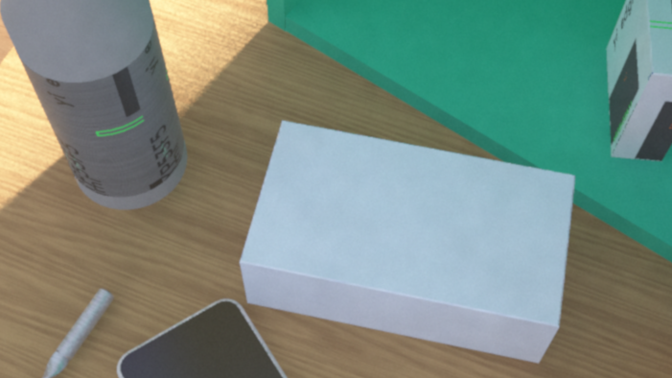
the box seen at <656, 60> depth value = 482 millimeters
shallower of the spot at pixel <35, 61> and the spot at pixel <509, 157> = the spot at pixel <35, 61>
the spot at pixel <563, 102> range from camera = 568 millimeters
